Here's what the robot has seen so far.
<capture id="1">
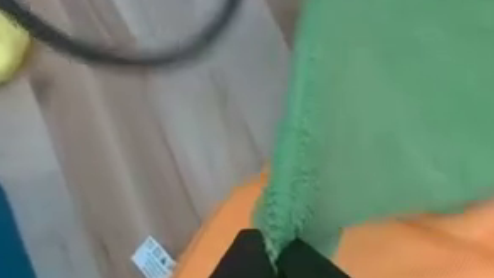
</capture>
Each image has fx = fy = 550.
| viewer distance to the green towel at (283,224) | 10 cm |
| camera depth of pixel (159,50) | 37 cm |
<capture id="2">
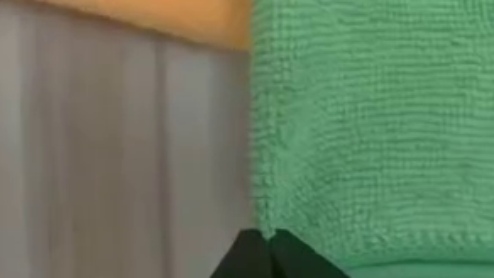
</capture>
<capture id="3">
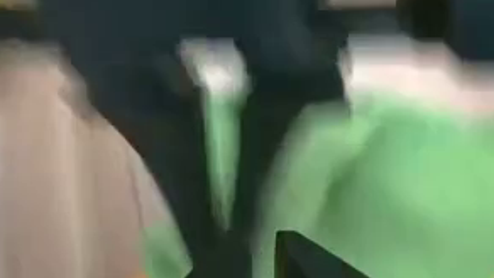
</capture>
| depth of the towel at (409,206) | 27 cm |
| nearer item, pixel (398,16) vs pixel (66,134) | pixel (398,16) |
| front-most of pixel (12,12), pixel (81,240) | pixel (12,12) |
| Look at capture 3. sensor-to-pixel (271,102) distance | 15 cm |
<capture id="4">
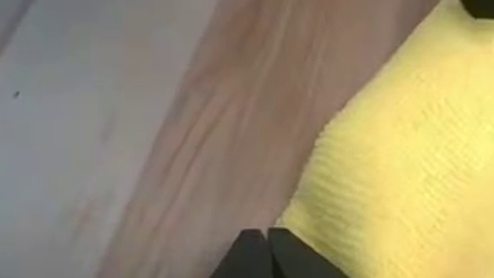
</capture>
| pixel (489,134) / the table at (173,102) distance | 7 cm |
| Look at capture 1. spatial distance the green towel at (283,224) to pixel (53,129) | 31 cm |
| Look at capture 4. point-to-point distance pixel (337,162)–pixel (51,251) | 6 cm |
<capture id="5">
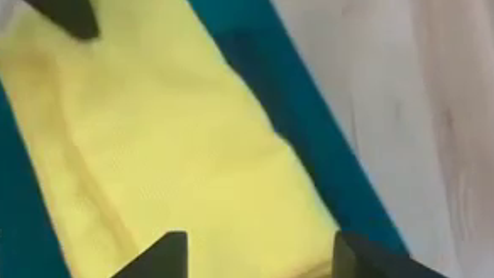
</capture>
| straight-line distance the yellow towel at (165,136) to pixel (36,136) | 7 cm |
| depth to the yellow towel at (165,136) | 26 cm |
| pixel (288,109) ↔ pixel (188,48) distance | 8 cm |
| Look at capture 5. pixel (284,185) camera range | 24 cm |
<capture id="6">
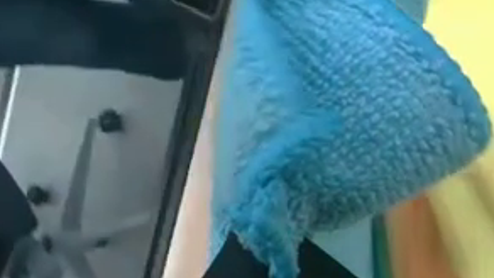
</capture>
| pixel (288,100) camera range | 11 cm |
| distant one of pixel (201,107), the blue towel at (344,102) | pixel (201,107) |
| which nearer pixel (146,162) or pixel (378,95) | pixel (378,95) |
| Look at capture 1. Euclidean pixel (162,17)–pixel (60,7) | 8 cm |
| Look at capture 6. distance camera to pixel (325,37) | 11 cm |
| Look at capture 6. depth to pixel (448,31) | 21 cm |
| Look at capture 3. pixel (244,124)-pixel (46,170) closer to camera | pixel (244,124) |
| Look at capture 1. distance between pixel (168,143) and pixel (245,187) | 6 cm |
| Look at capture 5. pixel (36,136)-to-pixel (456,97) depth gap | 7 cm |
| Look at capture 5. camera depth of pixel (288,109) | 34 cm |
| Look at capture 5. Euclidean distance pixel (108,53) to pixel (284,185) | 12 cm |
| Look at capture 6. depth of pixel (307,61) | 11 cm |
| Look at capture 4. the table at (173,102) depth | 12 cm |
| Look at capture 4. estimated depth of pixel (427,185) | 11 cm |
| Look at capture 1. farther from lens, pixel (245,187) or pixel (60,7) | pixel (60,7) |
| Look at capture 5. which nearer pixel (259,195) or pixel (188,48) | pixel (259,195) |
